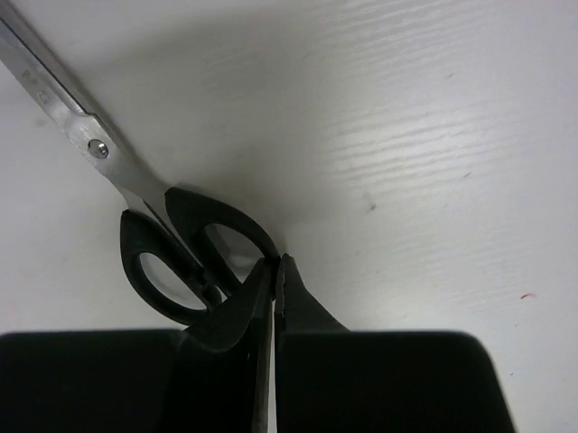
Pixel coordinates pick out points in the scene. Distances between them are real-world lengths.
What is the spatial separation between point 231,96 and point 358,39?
0.150 feet

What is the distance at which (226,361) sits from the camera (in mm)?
43

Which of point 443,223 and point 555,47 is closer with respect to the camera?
point 555,47

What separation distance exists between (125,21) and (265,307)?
9.8cm

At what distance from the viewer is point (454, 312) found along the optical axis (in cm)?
18.3

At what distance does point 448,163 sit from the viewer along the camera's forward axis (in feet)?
0.45

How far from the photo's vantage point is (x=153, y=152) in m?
0.13

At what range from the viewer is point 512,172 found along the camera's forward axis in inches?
5.43

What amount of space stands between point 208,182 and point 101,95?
4.7 cm

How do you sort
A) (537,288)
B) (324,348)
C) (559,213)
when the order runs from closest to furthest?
(324,348)
(559,213)
(537,288)

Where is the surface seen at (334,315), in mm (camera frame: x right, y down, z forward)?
(23, 50, 184)

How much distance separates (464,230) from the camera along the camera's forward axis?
0.15 meters

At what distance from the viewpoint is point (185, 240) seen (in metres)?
0.14

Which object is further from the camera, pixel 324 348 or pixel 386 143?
pixel 386 143

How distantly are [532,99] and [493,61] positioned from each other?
0.069ft

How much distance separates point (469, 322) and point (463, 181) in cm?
8.8

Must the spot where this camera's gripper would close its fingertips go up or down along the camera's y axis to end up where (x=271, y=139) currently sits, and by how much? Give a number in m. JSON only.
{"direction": "up", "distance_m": 0.049}

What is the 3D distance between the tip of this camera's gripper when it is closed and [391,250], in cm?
5.2

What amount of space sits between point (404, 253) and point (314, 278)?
4.3cm

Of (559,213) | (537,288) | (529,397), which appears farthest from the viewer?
(529,397)

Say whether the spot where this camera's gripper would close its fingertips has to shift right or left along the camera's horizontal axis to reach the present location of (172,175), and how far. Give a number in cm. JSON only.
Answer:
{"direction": "left", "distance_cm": 4.0}

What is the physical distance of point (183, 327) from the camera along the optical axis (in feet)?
0.60

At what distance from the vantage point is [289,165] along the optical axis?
0.451ft

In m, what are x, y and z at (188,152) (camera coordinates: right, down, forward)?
(-0.038, -0.025, 0.134)

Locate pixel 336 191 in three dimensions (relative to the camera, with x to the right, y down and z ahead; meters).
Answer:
(0.018, -0.011, 0.144)

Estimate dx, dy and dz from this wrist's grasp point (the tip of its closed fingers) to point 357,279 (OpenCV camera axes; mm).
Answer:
(37, 10, 21)
